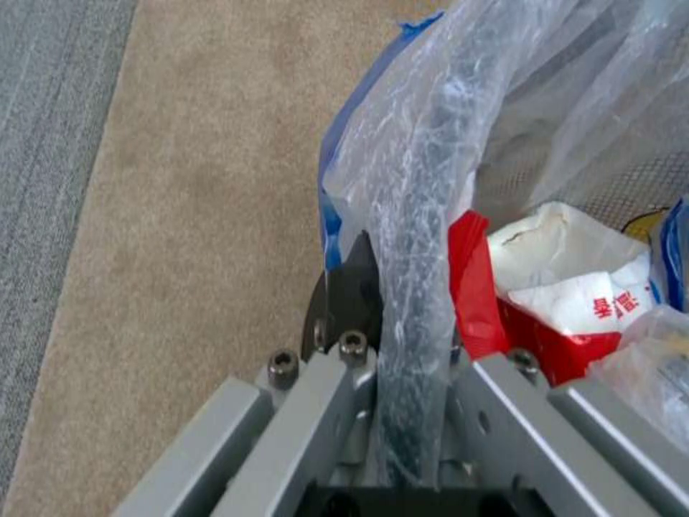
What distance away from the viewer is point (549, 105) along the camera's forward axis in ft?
0.510

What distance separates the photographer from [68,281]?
42.7cm

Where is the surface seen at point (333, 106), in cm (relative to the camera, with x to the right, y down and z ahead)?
(-1.4, -15.6, 47.7)

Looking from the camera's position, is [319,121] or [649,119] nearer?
[649,119]

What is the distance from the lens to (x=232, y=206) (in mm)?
440

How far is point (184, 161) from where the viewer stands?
1.537 feet

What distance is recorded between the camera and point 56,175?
0.482m

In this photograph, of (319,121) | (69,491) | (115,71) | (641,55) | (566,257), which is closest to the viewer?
(641,55)

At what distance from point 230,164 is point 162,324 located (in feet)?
0.565

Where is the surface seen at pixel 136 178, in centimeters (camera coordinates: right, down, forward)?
(-27.9, -8.2, 46.7)

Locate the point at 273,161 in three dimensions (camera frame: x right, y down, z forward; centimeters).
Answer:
(-9.1, -9.6, 45.6)

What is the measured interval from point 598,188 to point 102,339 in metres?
0.477

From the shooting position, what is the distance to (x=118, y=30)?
0.565 m

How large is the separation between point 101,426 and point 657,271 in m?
0.473

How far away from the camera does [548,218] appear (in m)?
0.203

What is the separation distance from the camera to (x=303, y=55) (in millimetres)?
508

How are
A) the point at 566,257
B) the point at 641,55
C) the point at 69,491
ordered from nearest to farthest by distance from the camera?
the point at 641,55, the point at 566,257, the point at 69,491

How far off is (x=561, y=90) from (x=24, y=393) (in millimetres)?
543

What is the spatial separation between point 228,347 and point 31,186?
14.01 inches

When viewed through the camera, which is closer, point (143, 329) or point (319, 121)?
point (143, 329)

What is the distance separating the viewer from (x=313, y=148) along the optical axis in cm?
45.8

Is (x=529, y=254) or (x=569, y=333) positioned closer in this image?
(x=569, y=333)

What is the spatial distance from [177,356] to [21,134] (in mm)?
386
